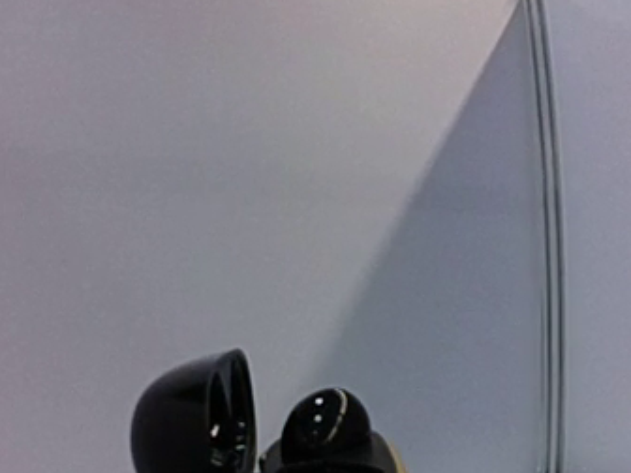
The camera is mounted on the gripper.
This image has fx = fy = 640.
**The spot at pixel (173, 458) from the spot at pixel (79, 299), distance? In mm, please. Tell me briefly.**
Straight line: 594 mm.

**The spot at pixel (171, 295) from the spot at pixel (620, 411), distance? In mm, please. Tell me briefly.**
Straight line: 745 mm.

**The spot at pixel (470, 344) from the spot at pixel (577, 15), distance? In mm, please. Tell me briefly.**
Straight line: 617 mm.

